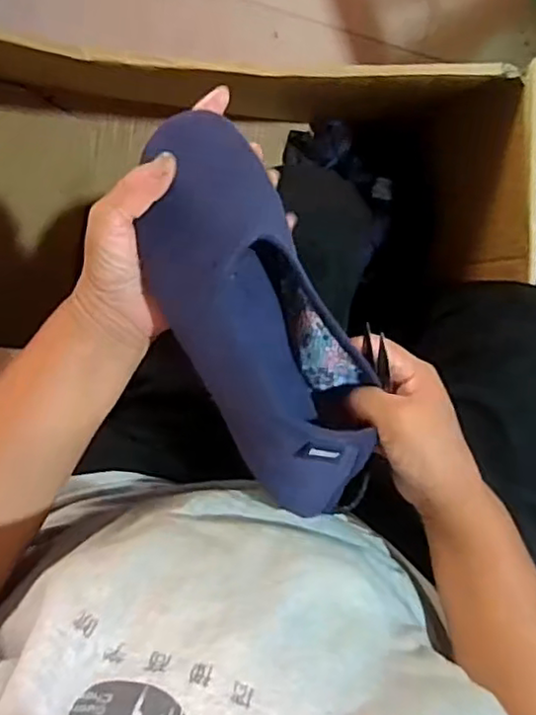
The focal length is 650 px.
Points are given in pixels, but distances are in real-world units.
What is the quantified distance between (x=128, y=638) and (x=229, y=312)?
0.175 m

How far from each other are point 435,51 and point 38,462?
830 millimetres

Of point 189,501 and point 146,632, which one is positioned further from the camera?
point 189,501

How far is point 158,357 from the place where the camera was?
1.700ft

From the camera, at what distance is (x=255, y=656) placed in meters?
0.300

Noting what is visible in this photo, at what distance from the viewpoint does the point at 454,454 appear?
1.400ft

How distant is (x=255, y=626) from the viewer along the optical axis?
31.9 centimetres

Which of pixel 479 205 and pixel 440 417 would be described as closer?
pixel 440 417

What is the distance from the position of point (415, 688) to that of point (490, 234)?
47.7 centimetres

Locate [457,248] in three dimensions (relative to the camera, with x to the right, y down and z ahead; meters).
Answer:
(0.218, -0.128, 0.747)

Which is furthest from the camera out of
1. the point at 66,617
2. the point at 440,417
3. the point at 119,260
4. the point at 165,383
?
the point at 165,383

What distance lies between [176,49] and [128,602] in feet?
2.788

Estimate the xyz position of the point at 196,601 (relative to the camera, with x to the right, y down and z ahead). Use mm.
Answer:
(-34, 116, 322)

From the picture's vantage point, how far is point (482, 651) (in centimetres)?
41.4

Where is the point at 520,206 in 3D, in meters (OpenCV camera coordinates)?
(0.248, -0.150, 0.636)

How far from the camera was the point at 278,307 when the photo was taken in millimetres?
435

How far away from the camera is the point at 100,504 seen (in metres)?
0.485

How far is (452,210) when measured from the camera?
0.758 metres

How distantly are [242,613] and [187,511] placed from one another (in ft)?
0.399

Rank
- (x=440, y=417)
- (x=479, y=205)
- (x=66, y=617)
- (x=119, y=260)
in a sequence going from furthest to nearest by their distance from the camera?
(x=479, y=205)
(x=440, y=417)
(x=119, y=260)
(x=66, y=617)

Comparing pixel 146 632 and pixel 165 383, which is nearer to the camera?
pixel 146 632

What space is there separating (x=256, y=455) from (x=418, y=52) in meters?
0.763

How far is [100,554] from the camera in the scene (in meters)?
0.332
